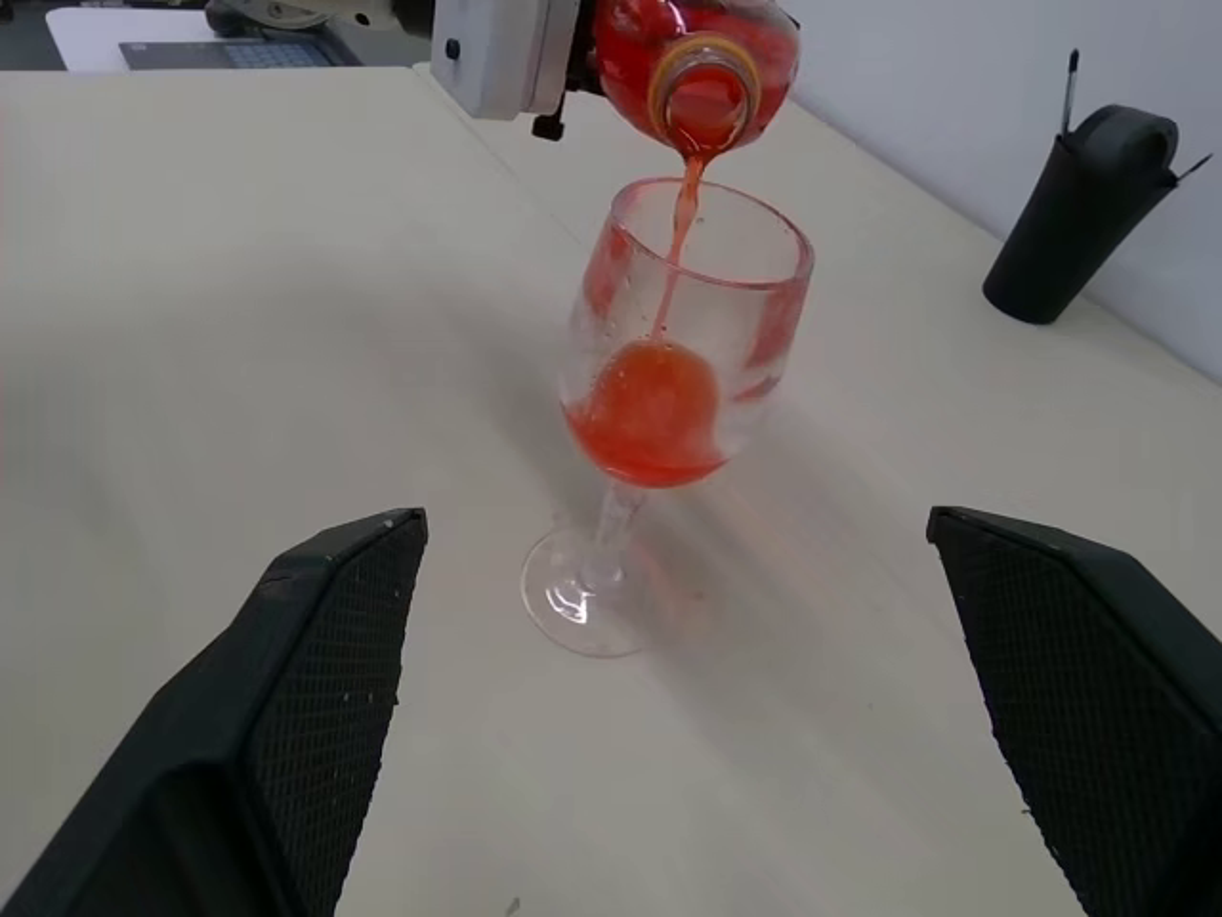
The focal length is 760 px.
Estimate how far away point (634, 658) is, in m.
0.303
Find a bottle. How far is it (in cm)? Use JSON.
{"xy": [697, 71], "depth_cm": 20.5}
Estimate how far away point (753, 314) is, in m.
0.202
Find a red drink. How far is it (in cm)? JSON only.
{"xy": [642, 425], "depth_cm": 22.3}
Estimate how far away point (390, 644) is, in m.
0.089
